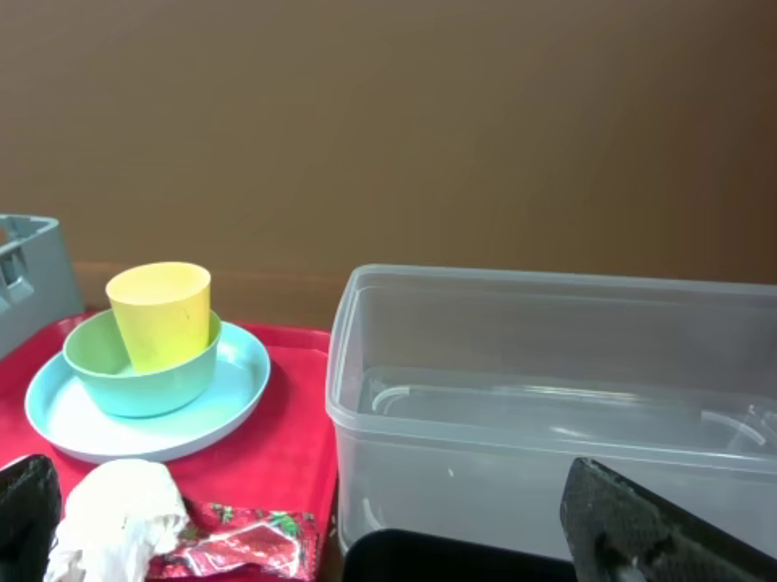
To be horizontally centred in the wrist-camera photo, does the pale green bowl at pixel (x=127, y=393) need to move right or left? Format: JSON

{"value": "right"}

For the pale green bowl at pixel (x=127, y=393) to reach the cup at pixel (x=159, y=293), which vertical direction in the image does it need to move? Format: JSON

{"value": "up"}

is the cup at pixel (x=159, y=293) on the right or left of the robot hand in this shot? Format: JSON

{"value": "left"}

